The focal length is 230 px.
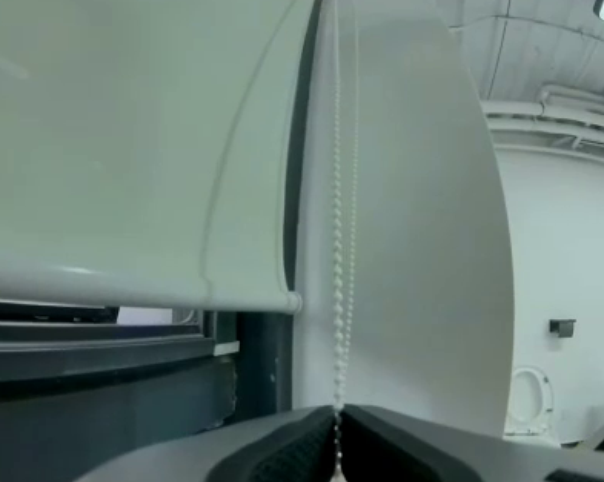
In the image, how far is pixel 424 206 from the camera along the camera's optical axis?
0.221 meters

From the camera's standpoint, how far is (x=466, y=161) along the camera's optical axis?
0.213 metres

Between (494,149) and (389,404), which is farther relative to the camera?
(494,149)

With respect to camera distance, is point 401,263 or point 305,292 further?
point 305,292

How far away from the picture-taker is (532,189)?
4.533 ft

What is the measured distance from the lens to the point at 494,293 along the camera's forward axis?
16.6 cm

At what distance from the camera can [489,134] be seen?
0.686 ft

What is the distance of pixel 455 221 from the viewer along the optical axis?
0.664 ft

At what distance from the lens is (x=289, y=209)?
26.7 centimetres

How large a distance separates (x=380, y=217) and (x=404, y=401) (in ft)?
0.628

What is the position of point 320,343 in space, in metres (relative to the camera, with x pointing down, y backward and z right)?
(0.108, -0.229, 0.018)

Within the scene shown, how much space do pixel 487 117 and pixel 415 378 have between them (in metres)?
2.031

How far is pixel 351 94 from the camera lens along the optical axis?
0.309 metres

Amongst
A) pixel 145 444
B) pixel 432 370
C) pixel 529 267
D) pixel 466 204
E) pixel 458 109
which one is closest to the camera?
pixel 145 444

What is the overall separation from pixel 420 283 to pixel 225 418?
0.255m

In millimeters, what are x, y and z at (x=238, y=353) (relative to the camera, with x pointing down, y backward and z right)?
(117, -225, -70)

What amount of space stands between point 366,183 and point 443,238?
0.342 ft
